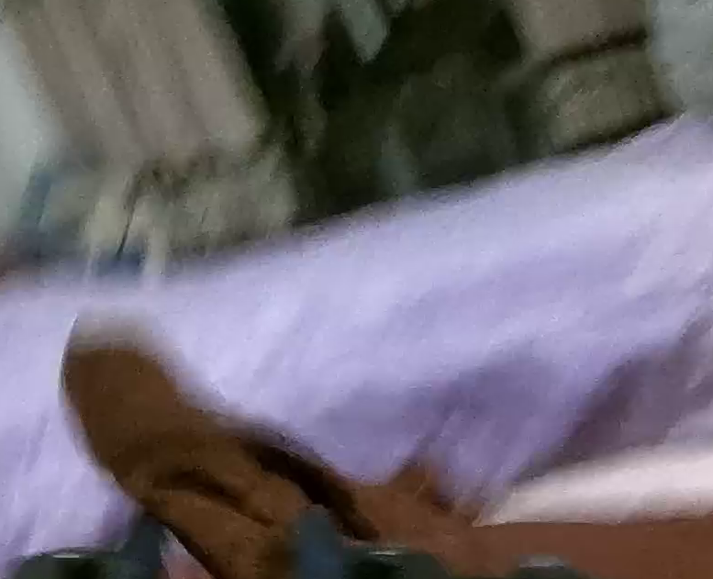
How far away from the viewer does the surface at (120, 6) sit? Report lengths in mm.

2412 millimetres

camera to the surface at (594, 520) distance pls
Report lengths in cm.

37.0 centimetres

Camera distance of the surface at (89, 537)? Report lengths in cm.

51.3 centimetres

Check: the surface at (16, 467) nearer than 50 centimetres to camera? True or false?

false

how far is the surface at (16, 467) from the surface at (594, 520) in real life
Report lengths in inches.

23.4 inches

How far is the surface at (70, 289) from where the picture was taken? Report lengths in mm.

1795 millimetres

